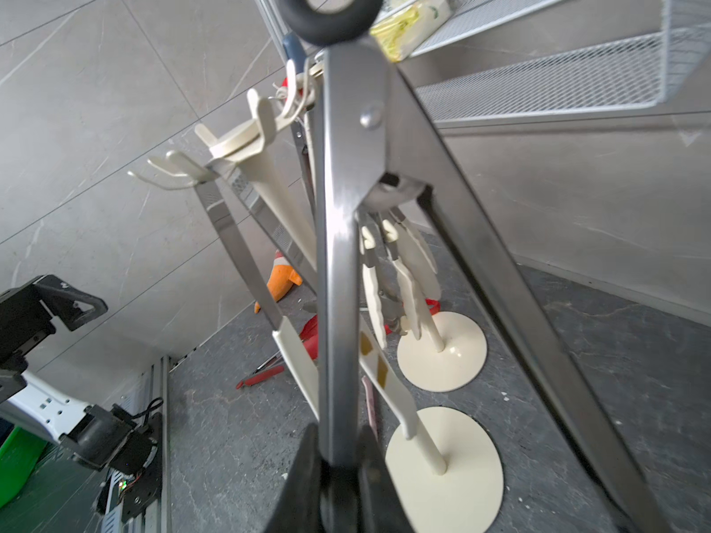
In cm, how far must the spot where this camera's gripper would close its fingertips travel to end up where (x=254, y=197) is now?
10.7

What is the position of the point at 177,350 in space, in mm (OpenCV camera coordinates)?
(-521, 230, 854)

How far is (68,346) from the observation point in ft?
2.338

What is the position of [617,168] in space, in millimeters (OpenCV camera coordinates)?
(313, -109, 370)

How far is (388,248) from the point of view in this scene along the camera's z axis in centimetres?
28.6

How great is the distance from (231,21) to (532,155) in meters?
0.725

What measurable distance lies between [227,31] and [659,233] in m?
0.892

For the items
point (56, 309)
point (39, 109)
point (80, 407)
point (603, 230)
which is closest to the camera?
point (56, 309)

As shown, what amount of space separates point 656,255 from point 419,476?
39.3cm

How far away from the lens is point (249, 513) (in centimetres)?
42.5

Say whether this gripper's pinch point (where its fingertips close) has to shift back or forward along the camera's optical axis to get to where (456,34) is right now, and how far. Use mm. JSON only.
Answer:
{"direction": "forward", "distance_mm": 213}

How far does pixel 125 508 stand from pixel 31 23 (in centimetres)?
85.2

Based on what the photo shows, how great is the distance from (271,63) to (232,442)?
2.694ft

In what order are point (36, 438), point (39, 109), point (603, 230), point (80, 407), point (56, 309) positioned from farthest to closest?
point (36, 438), point (39, 109), point (80, 407), point (603, 230), point (56, 309)

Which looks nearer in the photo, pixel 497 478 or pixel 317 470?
pixel 317 470

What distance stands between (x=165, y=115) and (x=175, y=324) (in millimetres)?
511

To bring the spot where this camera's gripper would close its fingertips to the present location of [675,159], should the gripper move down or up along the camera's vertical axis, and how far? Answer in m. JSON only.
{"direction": "up", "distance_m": 0.155}

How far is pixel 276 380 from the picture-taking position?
0.589 metres

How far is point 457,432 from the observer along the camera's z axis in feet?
1.266

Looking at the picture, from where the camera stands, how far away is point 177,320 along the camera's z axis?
2.720 feet

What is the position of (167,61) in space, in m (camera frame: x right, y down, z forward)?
(-0.426, -0.433, 0.658)

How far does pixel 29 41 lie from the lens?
543 millimetres

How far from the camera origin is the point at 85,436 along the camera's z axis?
484 mm

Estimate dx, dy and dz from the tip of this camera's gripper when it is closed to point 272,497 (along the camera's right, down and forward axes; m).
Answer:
(-0.118, 0.261, 0.333)

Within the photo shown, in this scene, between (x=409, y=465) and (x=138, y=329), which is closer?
(x=409, y=465)

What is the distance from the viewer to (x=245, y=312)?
818 millimetres

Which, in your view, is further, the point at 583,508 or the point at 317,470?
the point at 583,508
